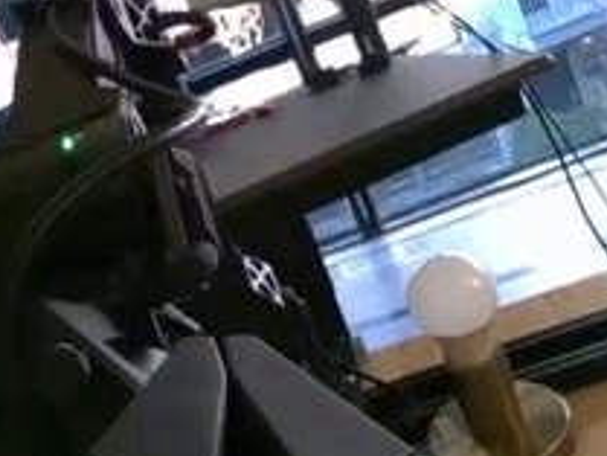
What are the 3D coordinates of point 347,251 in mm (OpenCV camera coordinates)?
(148, 87, 3671)

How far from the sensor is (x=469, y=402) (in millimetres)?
670

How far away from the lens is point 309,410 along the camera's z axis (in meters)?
0.09

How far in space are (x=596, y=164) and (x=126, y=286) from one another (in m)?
3.59

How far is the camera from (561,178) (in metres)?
3.64

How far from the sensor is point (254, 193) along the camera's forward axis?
1096 millimetres

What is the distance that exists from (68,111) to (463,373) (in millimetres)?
418

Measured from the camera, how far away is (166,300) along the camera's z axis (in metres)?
0.27

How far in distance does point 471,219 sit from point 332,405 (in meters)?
3.56

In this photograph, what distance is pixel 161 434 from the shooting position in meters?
0.08

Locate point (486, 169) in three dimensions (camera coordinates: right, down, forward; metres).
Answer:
(0.665, -0.220, 3.706)

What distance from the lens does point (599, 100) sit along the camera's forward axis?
3.71m

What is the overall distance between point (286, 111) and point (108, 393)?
1.29 m

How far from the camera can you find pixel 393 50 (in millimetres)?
1653

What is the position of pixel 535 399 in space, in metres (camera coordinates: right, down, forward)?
(0.157, 0.119, 0.695)

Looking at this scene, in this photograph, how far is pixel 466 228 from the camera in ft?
11.63
